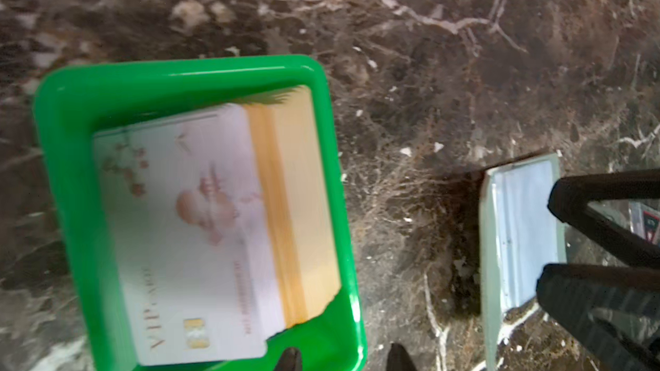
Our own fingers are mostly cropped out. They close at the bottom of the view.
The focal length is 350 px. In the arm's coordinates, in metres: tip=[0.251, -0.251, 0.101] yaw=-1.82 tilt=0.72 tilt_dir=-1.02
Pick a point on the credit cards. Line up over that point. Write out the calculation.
Credit cards: at (195, 235)
Where the gripper would land: (269, 306)
Gap right in the picture ≈ -0.025 m
Gap up in the picture ≈ 0.027 m
Picture right, in the arm's axes = (cos(yaw), sin(yaw)) = (cos(-1.82), sin(-1.82)) = (-0.247, -0.969)
Picture up, in the arm's axes = (-sin(yaw), cos(yaw)) = (0.969, -0.247)
Move = gap right × picture right + gap up × picture up = -0.025 × (-0.247, -0.969) + 0.027 × (0.969, -0.247) = (0.032, 0.018) m
New position = tip + move = (0.251, -0.251) + (0.032, 0.018) = (0.283, -0.233) m
Length of the move = √(0.032² + 0.018²) = 0.037 m
Already lined up (within 0.02 m)? 0.037 ≥ 0.02, so no
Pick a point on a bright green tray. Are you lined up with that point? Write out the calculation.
Bright green tray: at (175, 73)
Where the gripper would land: (269, 306)
Gap right in the picture ≈ -0.034 m
Gap up in the picture ≈ 0.079 m
Picture right, in the arm's axes = (cos(yaw), sin(yaw)) = (cos(-1.82), sin(-1.82)) = (-0.247, -0.969)
Picture up, in the arm's axes = (-sin(yaw), cos(yaw)) = (0.969, -0.247)
Move = gap right × picture right + gap up × picture up = -0.034 × (-0.247, -0.969) + 0.079 × (0.969, -0.247) = (0.085, 0.013) m
New position = tip + move = (0.251, -0.251) + (0.085, 0.013) = (0.336, -0.238) m
Length of the move = √(0.085² + 0.013²) = 0.086 m
Lined up (within 0.02 m)? 0.086 ≥ 0.02, so no
